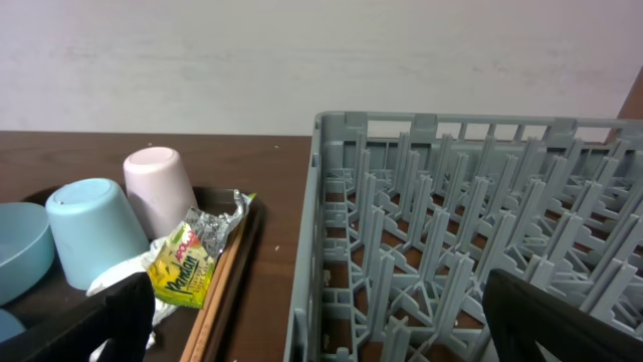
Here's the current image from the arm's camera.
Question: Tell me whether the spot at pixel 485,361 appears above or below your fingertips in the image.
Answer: Below

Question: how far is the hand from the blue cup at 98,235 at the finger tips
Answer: 26.7 centimetres

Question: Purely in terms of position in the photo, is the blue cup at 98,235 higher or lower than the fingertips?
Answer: Higher

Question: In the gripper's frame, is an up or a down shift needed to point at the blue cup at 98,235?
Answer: Down

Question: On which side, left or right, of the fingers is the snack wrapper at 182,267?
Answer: Left

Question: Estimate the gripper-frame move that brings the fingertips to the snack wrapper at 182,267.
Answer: Left 12.6 centimetres, down 12.7 centimetres, forward 16.5 centimetres

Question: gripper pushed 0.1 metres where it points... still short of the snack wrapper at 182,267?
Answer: Yes

